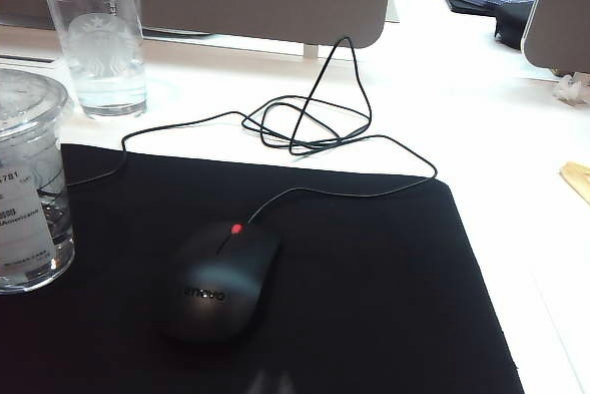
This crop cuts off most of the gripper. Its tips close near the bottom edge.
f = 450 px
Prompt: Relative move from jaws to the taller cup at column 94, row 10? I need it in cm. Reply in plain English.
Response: Roughly 19.1 cm left, 2.6 cm up and 36.4 cm forward.

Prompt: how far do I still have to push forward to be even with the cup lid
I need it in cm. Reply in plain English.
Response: About 16.1 cm along the axis.

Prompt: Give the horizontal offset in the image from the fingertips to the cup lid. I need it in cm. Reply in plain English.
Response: Roughly 13.9 cm left.

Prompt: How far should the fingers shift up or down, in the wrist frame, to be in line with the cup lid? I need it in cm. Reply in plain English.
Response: The cup lid is 1.0 cm up.

